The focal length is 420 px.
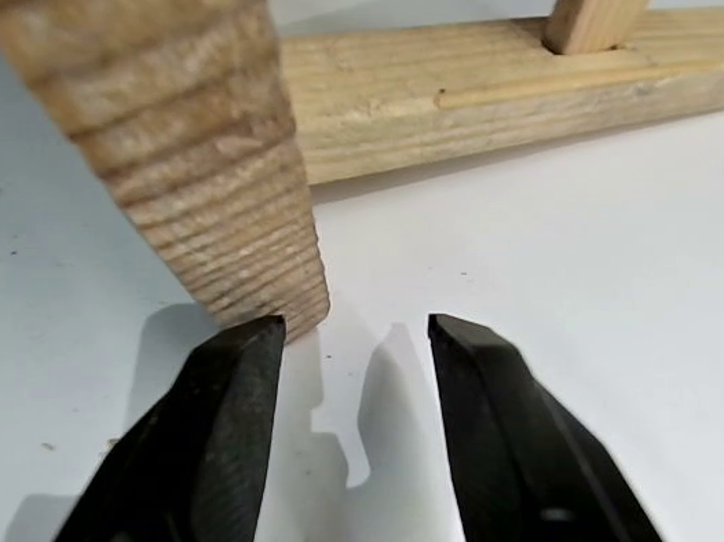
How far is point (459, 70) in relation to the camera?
13.6 cm

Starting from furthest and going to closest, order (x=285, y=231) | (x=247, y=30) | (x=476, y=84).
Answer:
(x=476, y=84) → (x=285, y=231) → (x=247, y=30)

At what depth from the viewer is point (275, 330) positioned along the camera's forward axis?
0.293 ft

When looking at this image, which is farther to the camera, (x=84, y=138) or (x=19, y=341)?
(x=19, y=341)

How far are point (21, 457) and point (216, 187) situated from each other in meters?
0.09

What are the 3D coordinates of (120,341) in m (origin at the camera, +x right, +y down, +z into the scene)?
(-0.066, 0.020, 0.116)

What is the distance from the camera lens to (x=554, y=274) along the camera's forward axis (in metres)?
0.14

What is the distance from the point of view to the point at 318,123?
0.12 metres

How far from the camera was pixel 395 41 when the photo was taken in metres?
0.14

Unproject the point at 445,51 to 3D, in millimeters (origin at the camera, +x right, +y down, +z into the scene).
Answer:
(27, -71, 142)

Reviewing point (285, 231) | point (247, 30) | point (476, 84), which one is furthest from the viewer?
point (476, 84)

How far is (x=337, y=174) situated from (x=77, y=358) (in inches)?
3.49

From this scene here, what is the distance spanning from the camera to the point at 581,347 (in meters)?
0.12

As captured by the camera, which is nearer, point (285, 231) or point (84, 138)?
point (84, 138)

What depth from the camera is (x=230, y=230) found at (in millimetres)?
81

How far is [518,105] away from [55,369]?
15.6 centimetres

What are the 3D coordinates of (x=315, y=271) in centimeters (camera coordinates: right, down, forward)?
(-1.1, 0.0, 10.1)

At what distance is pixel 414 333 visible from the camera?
12.3cm

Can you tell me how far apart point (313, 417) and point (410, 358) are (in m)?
0.03

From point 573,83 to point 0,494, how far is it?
19.7 cm

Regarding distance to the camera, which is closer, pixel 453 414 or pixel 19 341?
pixel 453 414

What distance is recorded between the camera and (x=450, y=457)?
78 millimetres

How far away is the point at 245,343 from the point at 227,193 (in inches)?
1.06
